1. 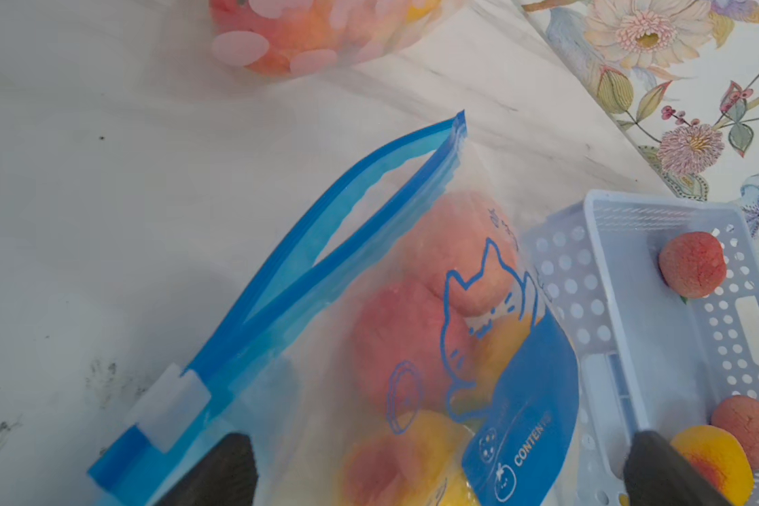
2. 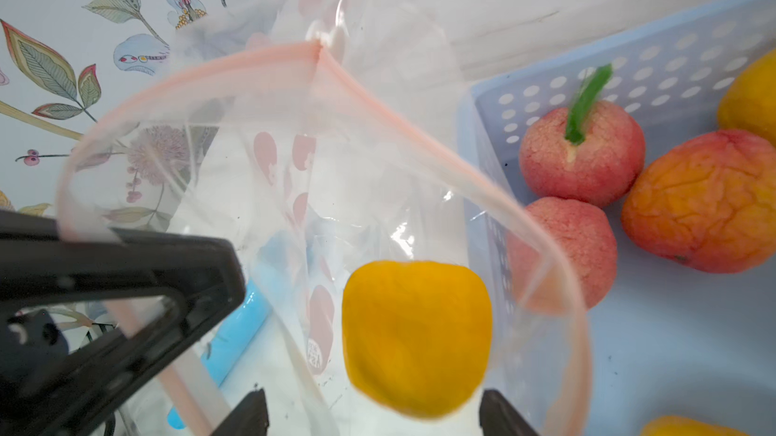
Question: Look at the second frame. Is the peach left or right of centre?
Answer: right

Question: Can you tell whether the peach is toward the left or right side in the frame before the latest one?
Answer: right

